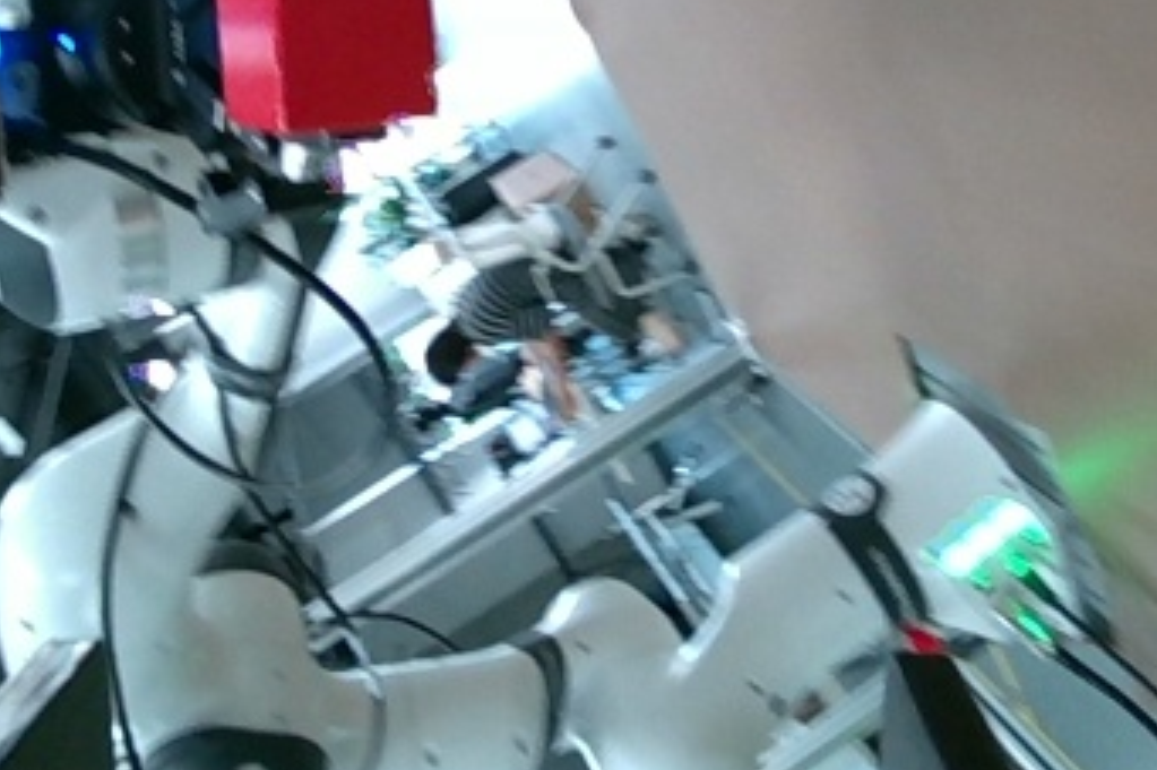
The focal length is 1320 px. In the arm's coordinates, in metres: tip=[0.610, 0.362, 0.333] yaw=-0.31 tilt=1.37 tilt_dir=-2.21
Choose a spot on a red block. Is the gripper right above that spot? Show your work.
Red block: pixel (327, 39)
Going straight down, the gripper lands: right of the picture
Offset right in the picture: about -0.167 m
Offset up in the picture: about -0.173 m
Picture right, in the arm's axes = (cos(yaw), sin(yaw)) = (cos(-0.31), sin(-0.31)) = (0.952, -0.305)
Picture up, in the arm's axes = (-sin(yaw), cos(yaw)) = (0.305, 0.952)
Move = offset right * picture right + offset up * picture up = -0.167 * (0.952, -0.305) + (-0.173) * (0.305, 0.952) = (-0.212, -0.114) m
Target = tip + move = (0.610, 0.362) + (-0.212, -0.114) = (0.398, 0.248) m
Length of the move = sqrt((-0.212)^2 + (-0.114)^2) = 0.241 m
Lined up (within 0.02 m)? 0.241 >= 0.02, so no
